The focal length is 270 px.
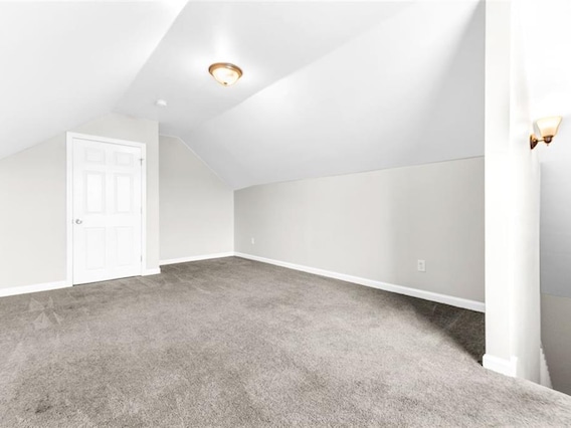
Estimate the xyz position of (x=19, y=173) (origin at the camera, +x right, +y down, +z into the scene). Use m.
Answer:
(-3.26, -0.50, 3.35)

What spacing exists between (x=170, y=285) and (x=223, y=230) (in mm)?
2371

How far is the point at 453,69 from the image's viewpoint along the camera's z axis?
2.13 m

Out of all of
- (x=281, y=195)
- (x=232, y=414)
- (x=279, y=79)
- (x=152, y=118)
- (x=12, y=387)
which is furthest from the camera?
(x=281, y=195)

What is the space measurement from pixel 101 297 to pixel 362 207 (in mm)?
3417

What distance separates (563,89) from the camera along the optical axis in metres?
2.40

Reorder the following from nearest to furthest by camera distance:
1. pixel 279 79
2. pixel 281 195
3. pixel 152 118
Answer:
pixel 279 79 → pixel 152 118 → pixel 281 195

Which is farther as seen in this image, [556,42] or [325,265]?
[325,265]

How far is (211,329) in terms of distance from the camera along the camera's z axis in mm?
2327

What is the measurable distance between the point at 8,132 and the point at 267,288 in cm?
315

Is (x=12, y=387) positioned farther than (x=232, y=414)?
Yes

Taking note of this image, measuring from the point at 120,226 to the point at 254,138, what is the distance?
2.40m

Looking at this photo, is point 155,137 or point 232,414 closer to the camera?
point 232,414

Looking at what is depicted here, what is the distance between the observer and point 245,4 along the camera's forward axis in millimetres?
1843

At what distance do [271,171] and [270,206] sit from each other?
29.9 inches

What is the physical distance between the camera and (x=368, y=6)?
1853 mm

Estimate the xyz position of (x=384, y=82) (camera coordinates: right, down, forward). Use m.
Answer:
(0.91, -1.20, 2.45)

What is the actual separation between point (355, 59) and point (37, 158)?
156 inches

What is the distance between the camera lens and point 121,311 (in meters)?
2.73

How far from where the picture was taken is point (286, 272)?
14.4 feet

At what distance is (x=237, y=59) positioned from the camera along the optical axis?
251cm

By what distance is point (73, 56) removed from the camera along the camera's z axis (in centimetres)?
198

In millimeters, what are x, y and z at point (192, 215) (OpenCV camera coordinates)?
(-1883, 28, 5487)
